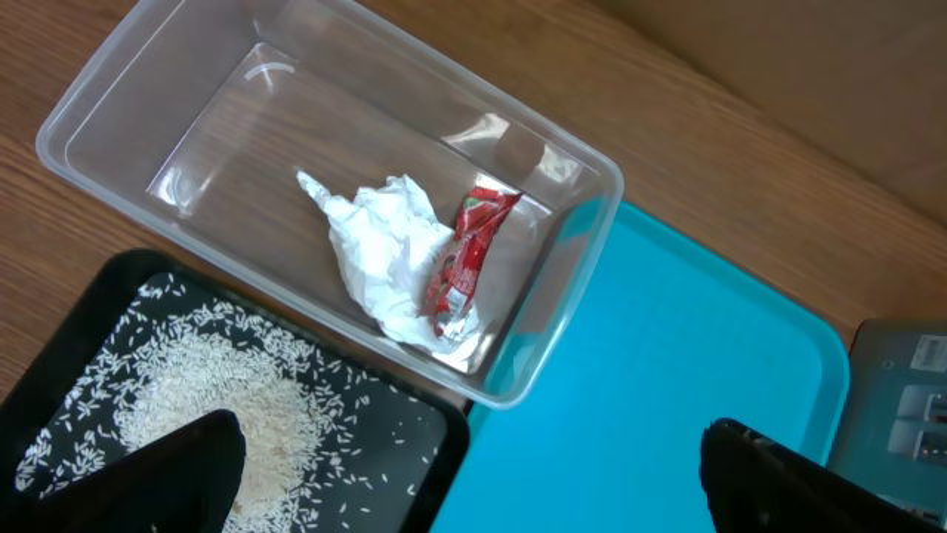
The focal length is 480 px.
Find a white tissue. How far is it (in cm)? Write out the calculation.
Pixel: (389, 237)
Opposite edges: (343, 276), (449, 228)
Size in pixels = √((449 − 343)² + (276 − 228)²) = 116 px
Physical size ≈ 8.8 cm
Depth = focal length × physical size ÷ size in pixels = 480 × 8.8 ÷ 116 = 36.4 cm
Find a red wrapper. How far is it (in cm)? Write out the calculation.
Pixel: (489, 205)
Opposite edges: (445, 249), (481, 265)
Size in pixels = √((481 − 445)² + (265 − 249)²) = 39 px
Physical size ≈ 3.0 cm
Depth = focal length × physical size ÷ size in pixels = 480 × 3.0 ÷ 39 = 36.9 cm
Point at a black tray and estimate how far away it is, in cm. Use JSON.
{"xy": [31, 409], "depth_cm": 31.5}
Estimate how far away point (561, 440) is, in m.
0.39
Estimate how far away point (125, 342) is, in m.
0.34
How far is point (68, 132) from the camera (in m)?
0.27
